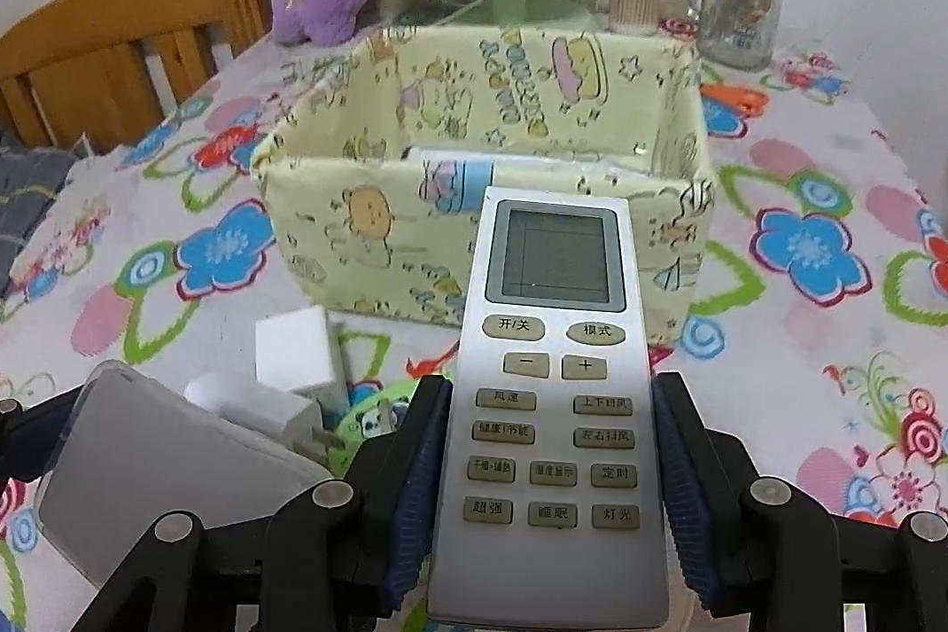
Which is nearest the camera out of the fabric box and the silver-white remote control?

The silver-white remote control.

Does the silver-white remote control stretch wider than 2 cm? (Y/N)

Y.

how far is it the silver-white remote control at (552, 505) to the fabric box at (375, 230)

~15.6 cm.

